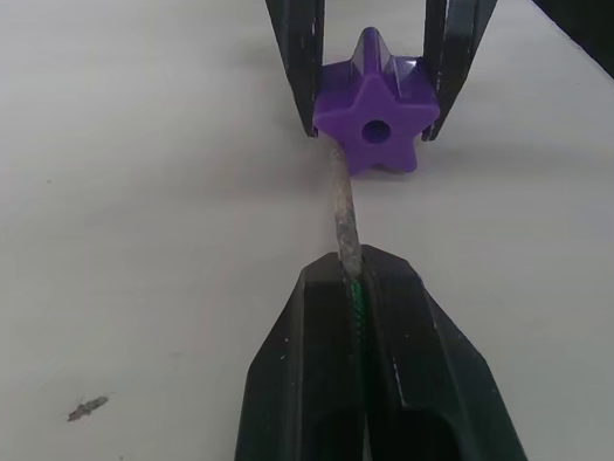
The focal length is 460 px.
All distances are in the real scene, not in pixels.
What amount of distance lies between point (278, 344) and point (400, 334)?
1.8 centimetres

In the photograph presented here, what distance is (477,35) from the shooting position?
4.52 inches

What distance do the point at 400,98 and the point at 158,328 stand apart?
0.260 feet

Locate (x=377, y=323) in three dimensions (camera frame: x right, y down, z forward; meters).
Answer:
(0.010, 0.014, 0.069)

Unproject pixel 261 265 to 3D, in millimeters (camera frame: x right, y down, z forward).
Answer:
(-11, 8, 112)

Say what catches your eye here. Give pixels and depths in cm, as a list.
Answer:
- purple star-shaped plastic block (377, 118): 11.6 cm

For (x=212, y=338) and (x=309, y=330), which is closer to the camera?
(x=309, y=330)

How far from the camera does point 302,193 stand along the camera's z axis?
128 millimetres

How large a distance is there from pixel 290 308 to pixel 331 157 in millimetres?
65

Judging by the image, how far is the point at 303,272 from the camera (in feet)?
0.272

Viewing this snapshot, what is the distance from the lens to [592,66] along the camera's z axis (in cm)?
17.0

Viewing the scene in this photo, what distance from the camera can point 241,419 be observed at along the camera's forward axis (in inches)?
2.45

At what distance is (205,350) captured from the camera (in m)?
0.099

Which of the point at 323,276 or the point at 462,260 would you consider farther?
the point at 462,260

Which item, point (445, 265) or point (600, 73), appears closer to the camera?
point (445, 265)

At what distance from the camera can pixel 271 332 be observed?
0.072m

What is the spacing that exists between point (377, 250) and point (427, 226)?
0.108 ft

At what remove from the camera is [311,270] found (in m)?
0.083
